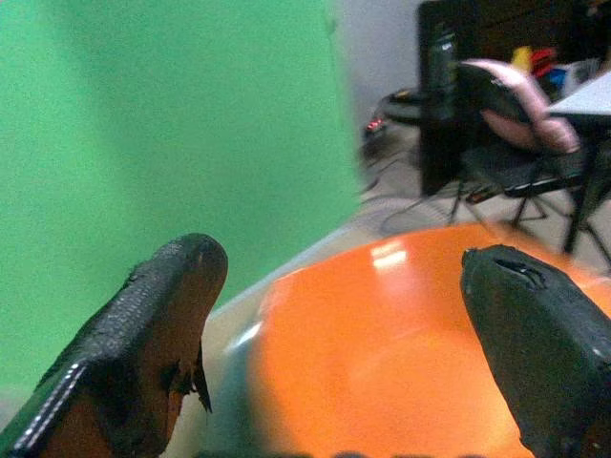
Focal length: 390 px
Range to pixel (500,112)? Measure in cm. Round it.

It's roughly 102 cm from the lens.

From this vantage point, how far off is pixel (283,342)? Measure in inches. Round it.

Pixel (283,342) sits about 9 in away.

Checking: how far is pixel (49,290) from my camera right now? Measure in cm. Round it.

It's 26 cm away.

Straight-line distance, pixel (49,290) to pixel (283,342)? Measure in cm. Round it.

Roughly 16 cm in a straight line.

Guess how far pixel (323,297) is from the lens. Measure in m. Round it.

That's 0.27 m.

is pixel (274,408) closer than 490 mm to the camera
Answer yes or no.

yes

